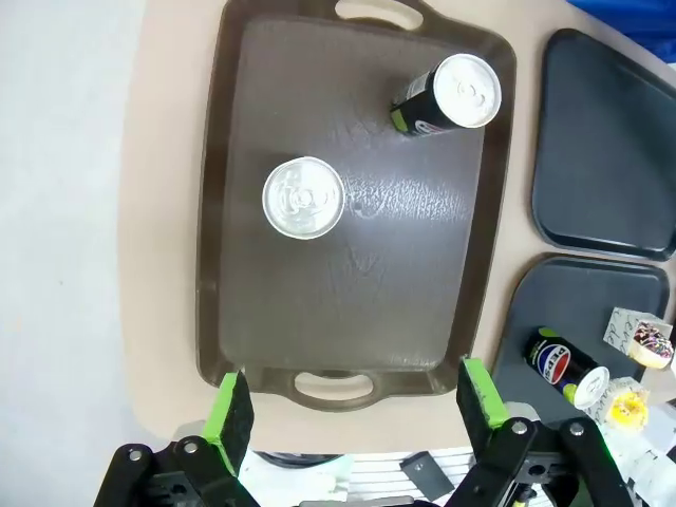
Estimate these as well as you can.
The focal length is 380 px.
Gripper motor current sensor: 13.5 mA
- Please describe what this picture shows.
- The picture shows an overhead view of a table holding several trays with cans and decorated donut-like items, with black and green robotic grippers at the bottom edge.
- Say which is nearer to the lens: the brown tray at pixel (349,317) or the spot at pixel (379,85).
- Comparing the brown tray at pixel (349,317) with the spot at pixel (379,85), the nearer to the camera is the spot at pixel (379,85).
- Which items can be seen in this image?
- Trays, cans, donut-like items and black and green grippers are in view.
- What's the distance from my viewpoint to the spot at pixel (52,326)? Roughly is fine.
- In this image, the depth of the spot at pixel (52,326) is roughly 35 cm.
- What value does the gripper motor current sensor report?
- The gripper motor current sensor reports 13.5 mA.
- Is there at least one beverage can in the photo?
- Yes, there is.
